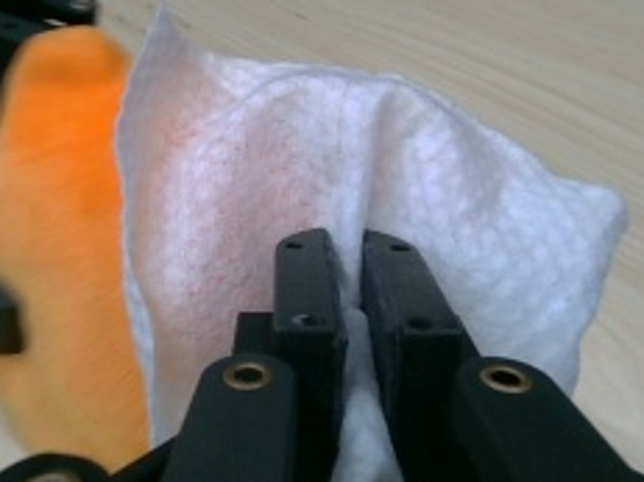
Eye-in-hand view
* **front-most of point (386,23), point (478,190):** point (478,190)
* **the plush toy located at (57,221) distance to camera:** 13.3 cm
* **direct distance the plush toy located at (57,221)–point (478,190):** 9.2 cm
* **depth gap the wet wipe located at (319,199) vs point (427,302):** 4.0 cm
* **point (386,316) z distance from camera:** 8.2 cm
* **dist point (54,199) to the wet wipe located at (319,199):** 6.1 cm
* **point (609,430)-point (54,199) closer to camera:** point (54,199)
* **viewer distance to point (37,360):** 12.0 cm
